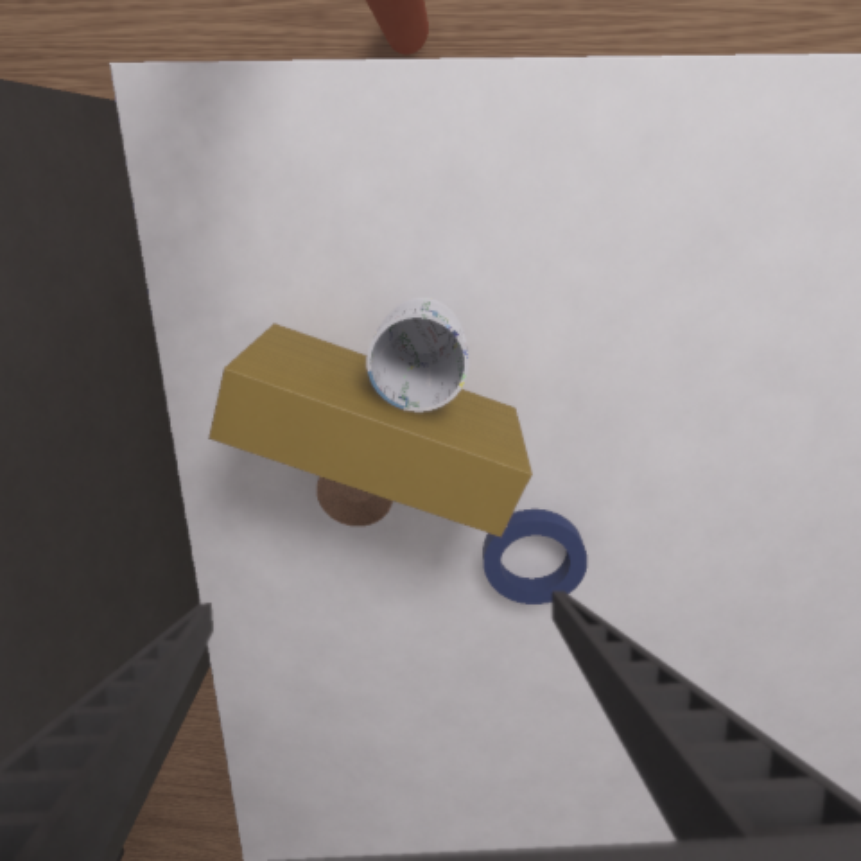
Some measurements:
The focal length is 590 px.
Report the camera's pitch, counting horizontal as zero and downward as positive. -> 66 degrees.
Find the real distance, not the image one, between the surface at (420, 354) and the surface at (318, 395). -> 15 centimeters.
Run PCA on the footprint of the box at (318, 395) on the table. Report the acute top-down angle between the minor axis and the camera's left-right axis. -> 75 degrees.
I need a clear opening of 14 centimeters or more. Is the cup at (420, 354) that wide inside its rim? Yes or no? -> No.
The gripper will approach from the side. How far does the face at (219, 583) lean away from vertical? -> 90 degrees.
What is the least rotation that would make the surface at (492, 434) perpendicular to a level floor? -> 0 degrees.
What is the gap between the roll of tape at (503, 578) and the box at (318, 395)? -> 7 centimeters.
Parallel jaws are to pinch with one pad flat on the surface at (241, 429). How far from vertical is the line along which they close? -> 0 degrees.
